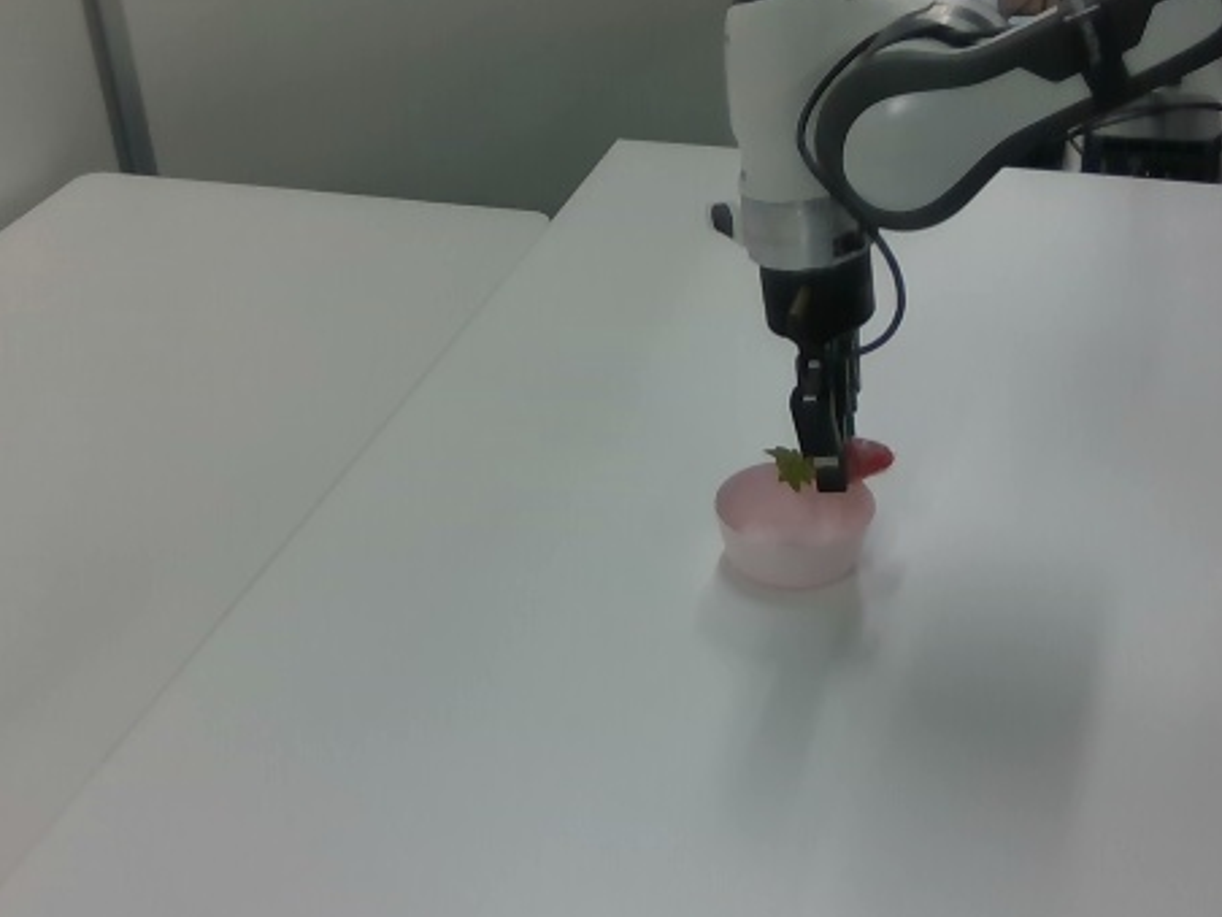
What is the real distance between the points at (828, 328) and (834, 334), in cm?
0.6
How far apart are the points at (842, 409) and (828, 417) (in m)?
0.039
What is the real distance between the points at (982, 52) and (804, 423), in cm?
28.9
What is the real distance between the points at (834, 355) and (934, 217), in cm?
18.4
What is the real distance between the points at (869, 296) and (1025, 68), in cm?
23.7
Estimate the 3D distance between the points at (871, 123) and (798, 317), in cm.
20.0
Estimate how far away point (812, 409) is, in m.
1.107
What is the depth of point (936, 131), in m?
0.909
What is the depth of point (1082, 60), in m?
0.878
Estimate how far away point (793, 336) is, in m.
1.113
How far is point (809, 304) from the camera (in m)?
1.094
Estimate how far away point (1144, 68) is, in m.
0.875
